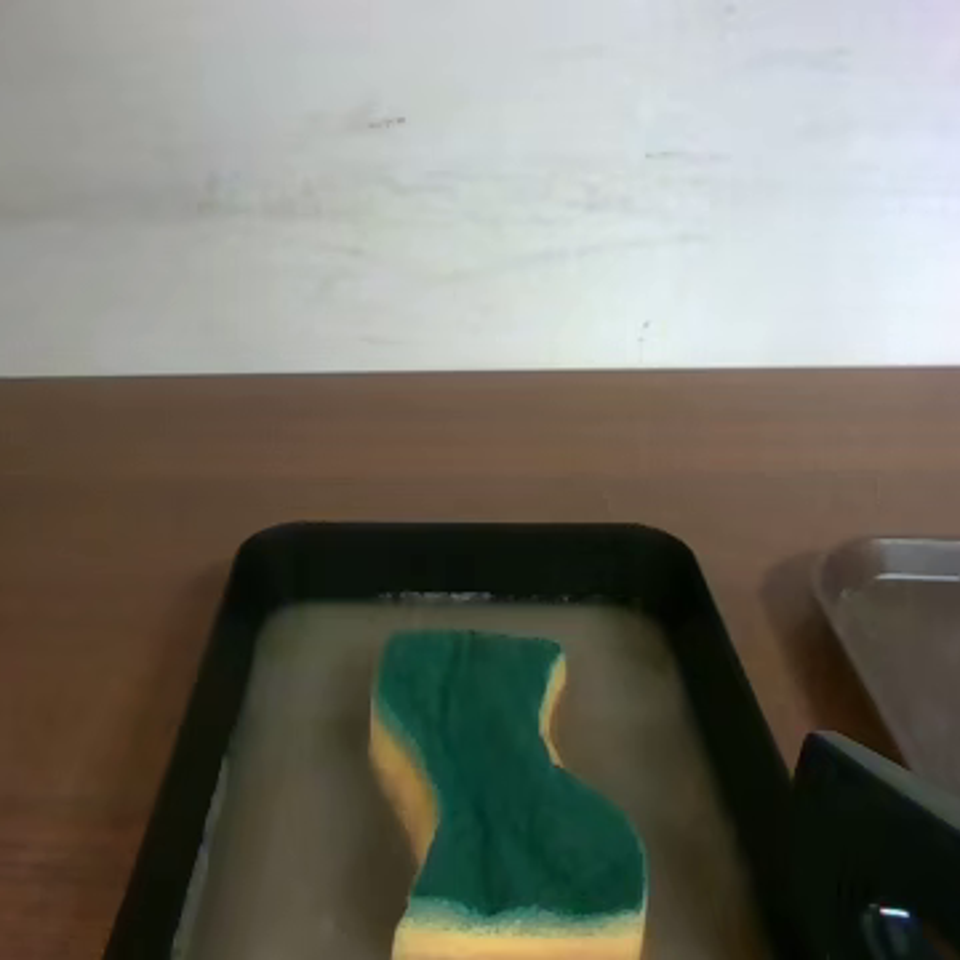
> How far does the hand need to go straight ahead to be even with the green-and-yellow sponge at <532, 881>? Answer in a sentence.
In the gripper's forward direction, the gap from the tips to the green-and-yellow sponge at <532, 881> measures 9.2 centimetres.
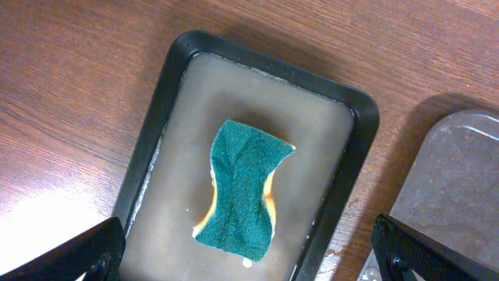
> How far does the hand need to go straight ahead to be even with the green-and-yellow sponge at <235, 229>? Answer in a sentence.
In the gripper's forward direction, the gap from the tips to the green-and-yellow sponge at <235, 229> measures 9.8 centimetres.
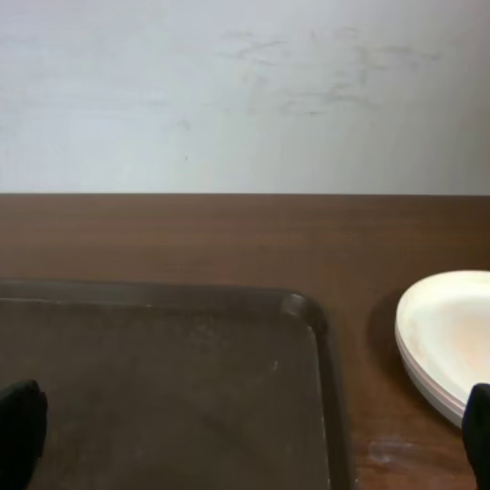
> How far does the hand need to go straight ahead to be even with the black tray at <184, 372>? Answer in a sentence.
In the gripper's forward direction, the gap from the tips to the black tray at <184, 372> measures 18.5 centimetres.
